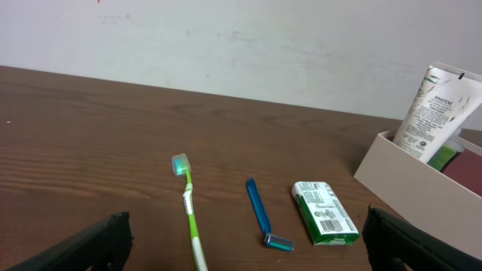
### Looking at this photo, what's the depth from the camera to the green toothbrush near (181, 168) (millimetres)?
approx. 344 mm

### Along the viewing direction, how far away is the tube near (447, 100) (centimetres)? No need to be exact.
approx. 31 cm

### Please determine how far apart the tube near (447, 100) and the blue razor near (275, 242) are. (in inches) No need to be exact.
approx. 11 in

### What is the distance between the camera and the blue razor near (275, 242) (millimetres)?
approx. 273 mm

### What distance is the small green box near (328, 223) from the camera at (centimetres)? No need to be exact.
approx. 29 cm

